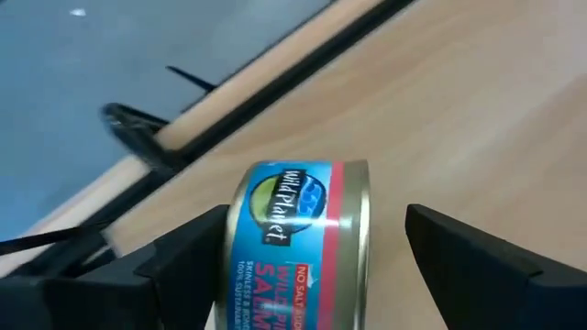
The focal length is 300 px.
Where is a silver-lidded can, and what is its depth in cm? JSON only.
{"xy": [296, 260], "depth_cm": 7.9}
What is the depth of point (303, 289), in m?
0.077
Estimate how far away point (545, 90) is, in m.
0.152
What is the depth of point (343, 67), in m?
0.161
